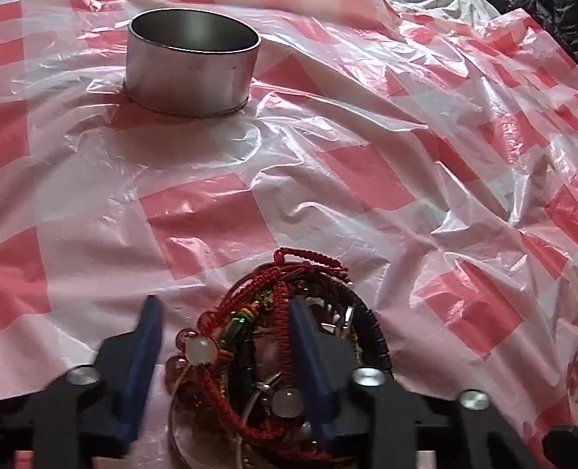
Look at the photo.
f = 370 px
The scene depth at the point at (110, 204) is 17.6 centimetres.
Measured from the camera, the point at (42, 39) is 23.7 centimetres away.
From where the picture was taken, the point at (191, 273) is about 16.7 centimetres away.
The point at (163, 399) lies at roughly 12.3 centimetres from the camera.
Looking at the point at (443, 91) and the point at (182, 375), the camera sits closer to the point at (182, 375).
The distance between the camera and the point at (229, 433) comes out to 10.8 centimetres.
